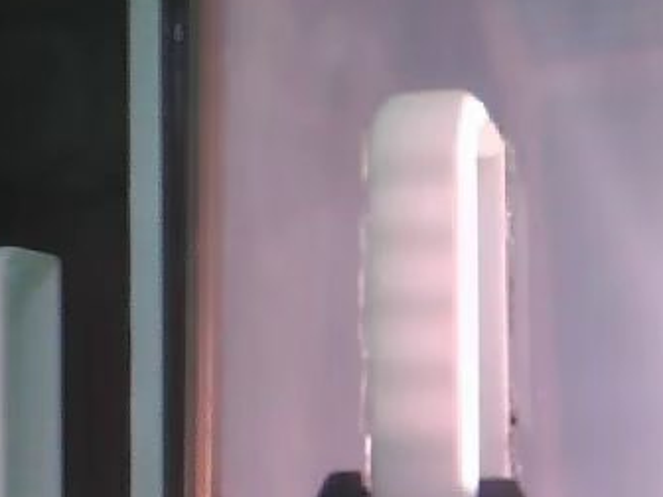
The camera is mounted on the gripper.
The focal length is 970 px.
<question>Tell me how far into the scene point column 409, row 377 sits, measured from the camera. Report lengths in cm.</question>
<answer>10 cm.</answer>
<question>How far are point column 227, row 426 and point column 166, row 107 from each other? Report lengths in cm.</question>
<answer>11 cm.</answer>
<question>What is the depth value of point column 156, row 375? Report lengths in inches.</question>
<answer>12 in.</answer>
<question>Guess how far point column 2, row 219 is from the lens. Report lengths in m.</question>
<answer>0.34 m.</answer>
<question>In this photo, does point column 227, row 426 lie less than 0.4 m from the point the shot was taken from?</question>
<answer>Yes.</answer>
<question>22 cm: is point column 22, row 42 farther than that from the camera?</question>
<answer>Yes.</answer>
